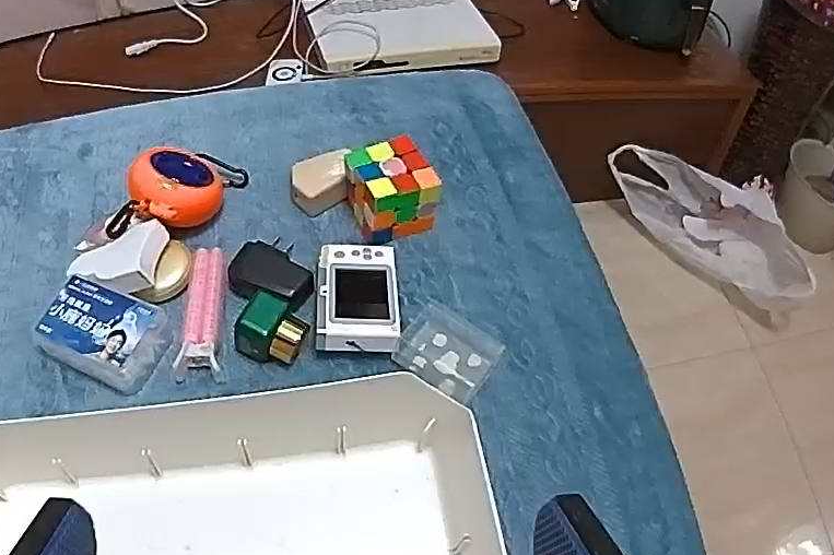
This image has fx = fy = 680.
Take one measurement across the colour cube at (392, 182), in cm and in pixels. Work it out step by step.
Actual span: about 7.5 cm
Edges: (380, 141), (408, 235)
Span in the image = sqrt((408 - 380)^2 + (235 - 141)^2) = 98 px
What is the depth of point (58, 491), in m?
0.411
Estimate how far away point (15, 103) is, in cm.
111.4
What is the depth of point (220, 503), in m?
0.406
